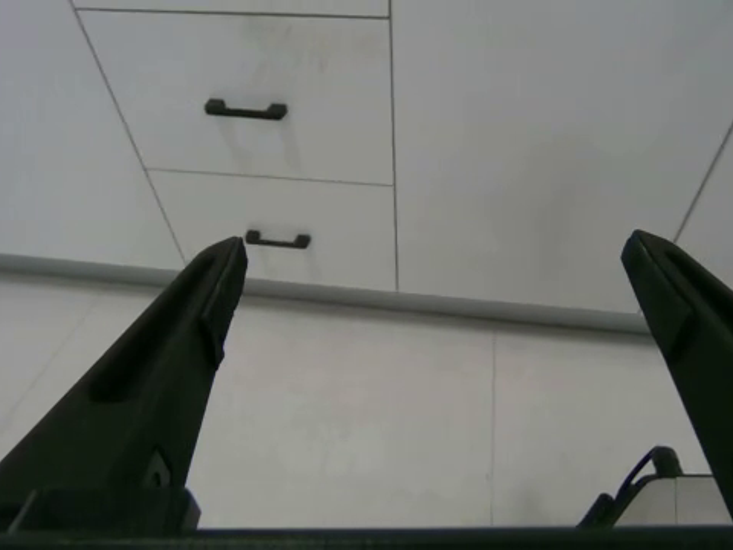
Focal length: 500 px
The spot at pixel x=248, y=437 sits 776 mm from the camera.
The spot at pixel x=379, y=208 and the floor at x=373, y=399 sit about 308 mm from each other.
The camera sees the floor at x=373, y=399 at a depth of 802 mm.
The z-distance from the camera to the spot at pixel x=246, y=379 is 846 mm.
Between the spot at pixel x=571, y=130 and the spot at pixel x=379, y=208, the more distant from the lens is the spot at pixel x=379, y=208.
